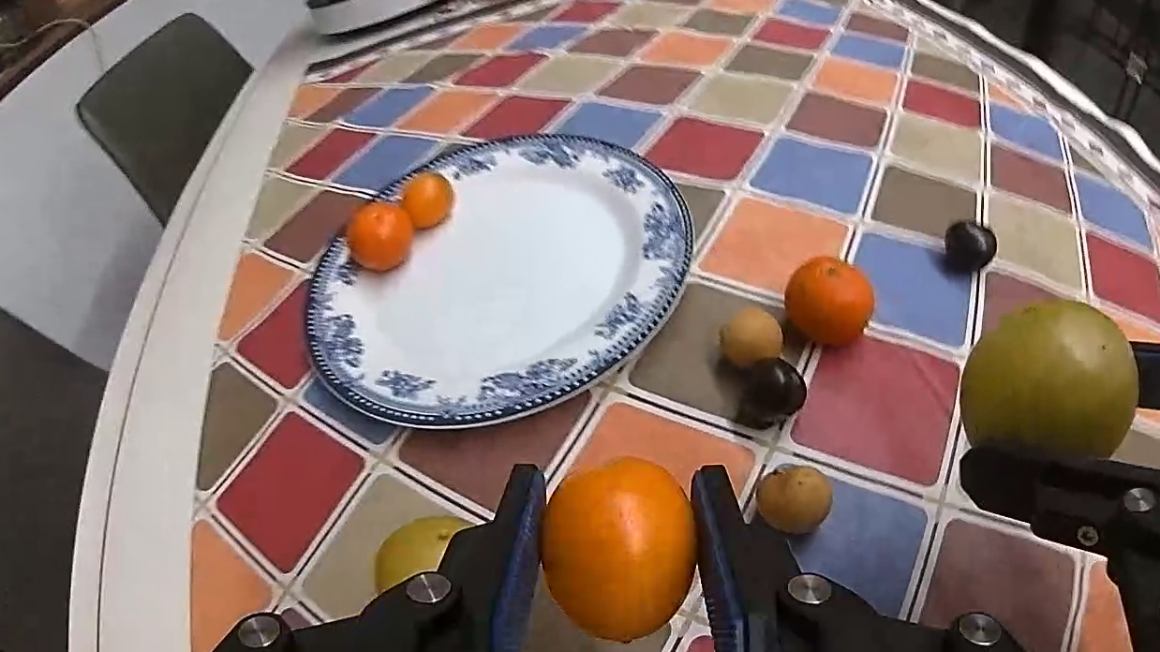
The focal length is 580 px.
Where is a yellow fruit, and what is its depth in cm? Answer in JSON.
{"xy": [751, 339], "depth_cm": 23.3}
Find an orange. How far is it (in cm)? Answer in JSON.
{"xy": [616, 529], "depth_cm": 10.4}
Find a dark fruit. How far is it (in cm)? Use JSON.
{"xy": [970, 243], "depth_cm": 25.5}
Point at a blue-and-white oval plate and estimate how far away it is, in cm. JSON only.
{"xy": [558, 259], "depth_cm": 30.3}
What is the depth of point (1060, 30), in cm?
98.8
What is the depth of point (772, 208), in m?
0.314
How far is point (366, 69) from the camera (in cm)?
54.6
